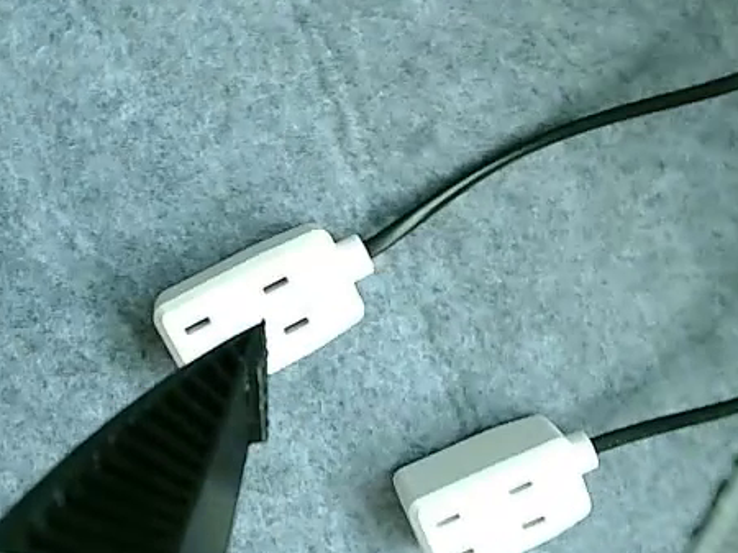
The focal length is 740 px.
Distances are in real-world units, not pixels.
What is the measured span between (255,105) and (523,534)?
137 mm

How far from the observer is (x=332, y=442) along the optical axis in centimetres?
21.5

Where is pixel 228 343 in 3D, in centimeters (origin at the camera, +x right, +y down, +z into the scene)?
(-2.4, 1.2, 12.6)

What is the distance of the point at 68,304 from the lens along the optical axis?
193 millimetres

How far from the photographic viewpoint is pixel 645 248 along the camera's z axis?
22.0cm

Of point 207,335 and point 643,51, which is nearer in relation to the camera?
point 207,335

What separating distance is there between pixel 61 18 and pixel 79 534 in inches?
5.60

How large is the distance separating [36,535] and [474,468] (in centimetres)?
14.8

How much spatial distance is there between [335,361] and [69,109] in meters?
0.099

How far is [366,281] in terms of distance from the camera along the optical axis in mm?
208

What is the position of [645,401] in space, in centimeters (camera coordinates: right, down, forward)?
(8.2, 3.7, 23.0)

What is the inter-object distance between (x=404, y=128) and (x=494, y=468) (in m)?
0.095

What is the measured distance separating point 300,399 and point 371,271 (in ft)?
0.141

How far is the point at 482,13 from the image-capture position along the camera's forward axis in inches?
7.78

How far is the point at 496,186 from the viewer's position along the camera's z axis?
0.209m

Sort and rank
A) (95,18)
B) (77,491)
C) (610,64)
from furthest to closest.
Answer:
(610,64)
(95,18)
(77,491)

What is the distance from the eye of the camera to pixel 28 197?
18.6 cm

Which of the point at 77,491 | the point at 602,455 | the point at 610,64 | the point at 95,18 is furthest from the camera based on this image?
the point at 602,455

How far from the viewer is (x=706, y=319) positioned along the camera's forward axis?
0.228 metres

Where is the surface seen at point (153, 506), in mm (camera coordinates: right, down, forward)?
(-26, 28, 89)

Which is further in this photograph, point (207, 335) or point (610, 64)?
point (610, 64)

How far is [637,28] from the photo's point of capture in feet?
0.676

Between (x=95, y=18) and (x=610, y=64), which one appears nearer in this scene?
(x=95, y=18)
